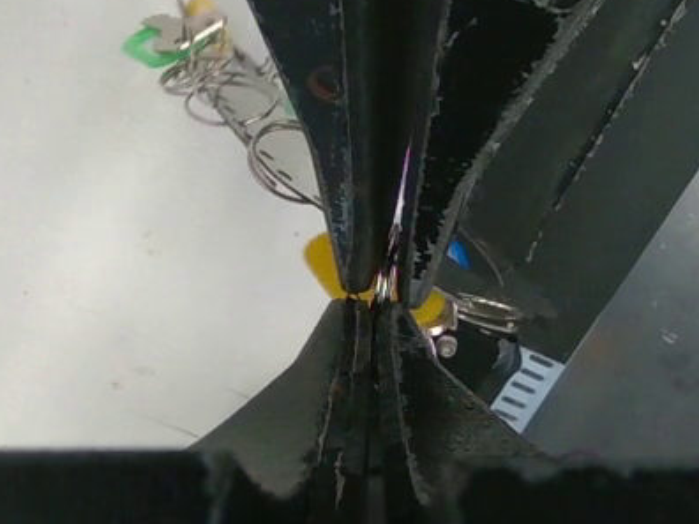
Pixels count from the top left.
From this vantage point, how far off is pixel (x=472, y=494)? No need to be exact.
About 3 centimeters from the camera.

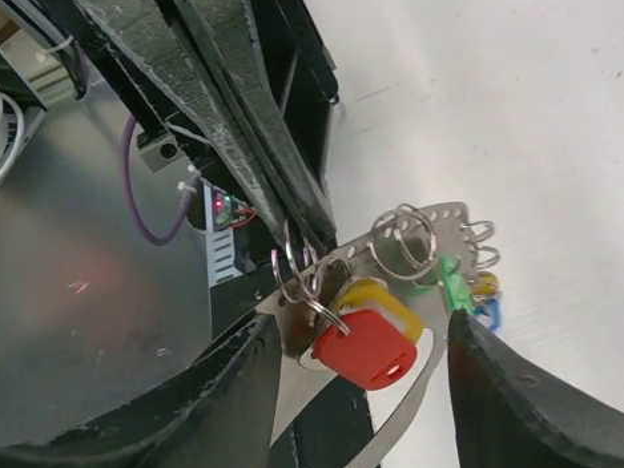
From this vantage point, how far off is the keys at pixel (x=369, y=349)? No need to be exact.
About 15 centimeters from the camera.

